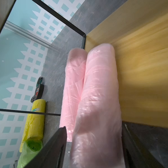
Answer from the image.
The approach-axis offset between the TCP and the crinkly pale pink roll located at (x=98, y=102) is 1.3 cm.
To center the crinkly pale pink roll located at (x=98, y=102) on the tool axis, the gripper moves 0.5 cm to the right and 2.9 cm up.
